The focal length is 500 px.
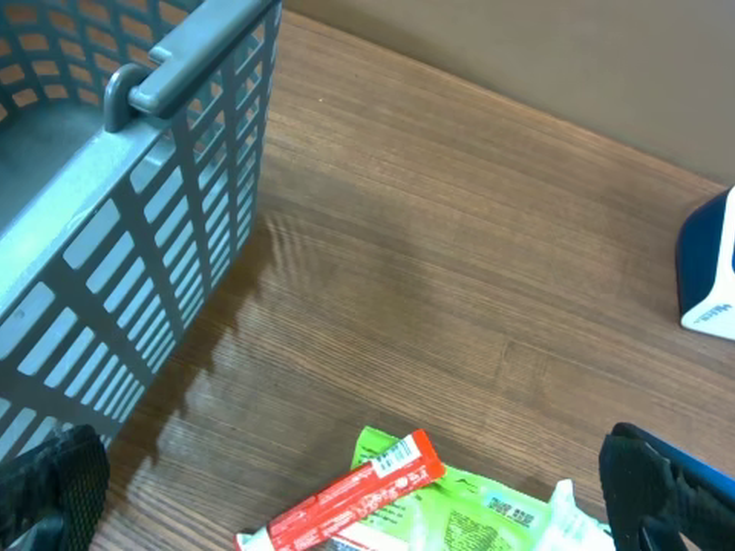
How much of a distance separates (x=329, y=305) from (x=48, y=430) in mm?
240

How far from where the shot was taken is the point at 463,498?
13.69 inches

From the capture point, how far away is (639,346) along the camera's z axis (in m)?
0.454

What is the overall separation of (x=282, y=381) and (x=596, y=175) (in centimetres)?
39.3

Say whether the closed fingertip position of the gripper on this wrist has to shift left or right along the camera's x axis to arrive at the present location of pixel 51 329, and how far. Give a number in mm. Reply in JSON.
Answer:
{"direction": "left", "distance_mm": 112}

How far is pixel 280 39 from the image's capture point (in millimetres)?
553

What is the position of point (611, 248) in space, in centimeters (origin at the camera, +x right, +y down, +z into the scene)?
(24.2, -2.7, 49.6)

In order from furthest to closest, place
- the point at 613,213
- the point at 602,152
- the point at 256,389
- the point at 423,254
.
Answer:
the point at 602,152, the point at 613,213, the point at 423,254, the point at 256,389

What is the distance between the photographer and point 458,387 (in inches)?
16.20

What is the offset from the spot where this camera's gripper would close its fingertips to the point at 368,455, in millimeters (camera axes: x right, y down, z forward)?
(3, 99, 271)

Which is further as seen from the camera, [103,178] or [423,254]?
[423,254]

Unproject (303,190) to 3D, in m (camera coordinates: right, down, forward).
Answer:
(-0.061, -0.081, 0.471)

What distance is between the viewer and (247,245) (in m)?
0.437

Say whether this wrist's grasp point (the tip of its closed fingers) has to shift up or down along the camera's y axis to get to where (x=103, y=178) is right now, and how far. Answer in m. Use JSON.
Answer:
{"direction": "up", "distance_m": 0.065}

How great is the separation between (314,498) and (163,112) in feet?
0.889

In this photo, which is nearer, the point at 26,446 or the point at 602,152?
the point at 26,446

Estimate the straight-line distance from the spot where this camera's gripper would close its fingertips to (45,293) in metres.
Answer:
0.128

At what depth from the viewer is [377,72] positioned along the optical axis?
55.2 cm

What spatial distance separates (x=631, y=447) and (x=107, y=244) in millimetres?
182

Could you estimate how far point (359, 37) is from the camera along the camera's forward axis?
57.3cm

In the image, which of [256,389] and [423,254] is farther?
[423,254]

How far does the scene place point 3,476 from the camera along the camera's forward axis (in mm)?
70

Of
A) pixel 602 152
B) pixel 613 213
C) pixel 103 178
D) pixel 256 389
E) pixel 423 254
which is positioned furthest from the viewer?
pixel 602 152

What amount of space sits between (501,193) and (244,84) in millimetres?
330

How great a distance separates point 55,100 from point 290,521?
0.412 m

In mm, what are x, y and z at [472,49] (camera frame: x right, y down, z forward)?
(113, -245, 539)

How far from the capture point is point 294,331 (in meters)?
0.411
